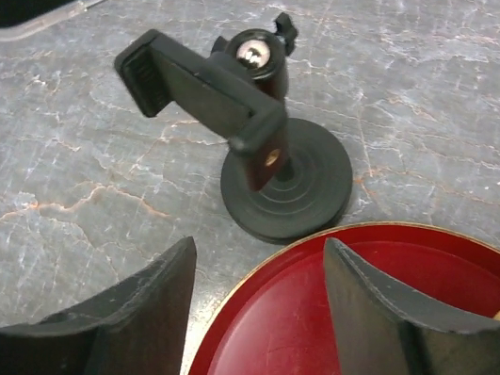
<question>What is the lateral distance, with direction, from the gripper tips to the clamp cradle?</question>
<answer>2.0cm to the right</answer>
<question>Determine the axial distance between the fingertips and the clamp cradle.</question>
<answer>12.3cm</answer>
